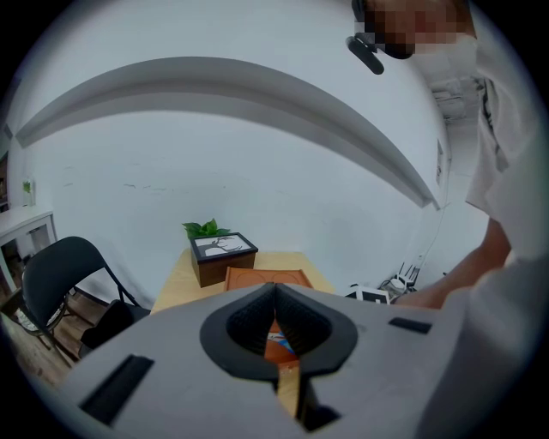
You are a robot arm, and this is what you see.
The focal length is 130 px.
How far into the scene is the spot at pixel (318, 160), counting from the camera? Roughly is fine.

Around 60 centimetres.

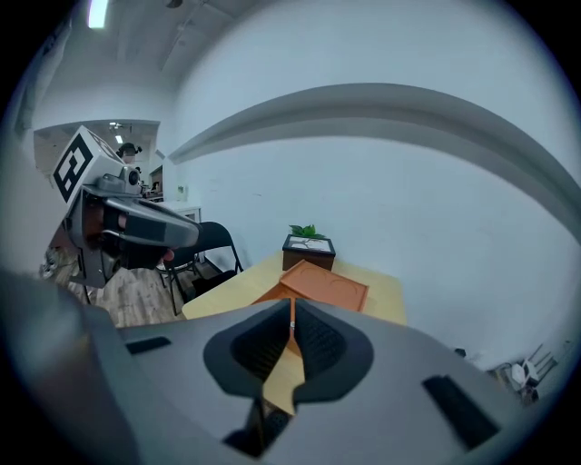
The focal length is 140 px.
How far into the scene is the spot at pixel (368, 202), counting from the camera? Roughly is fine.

Around 56 centimetres.

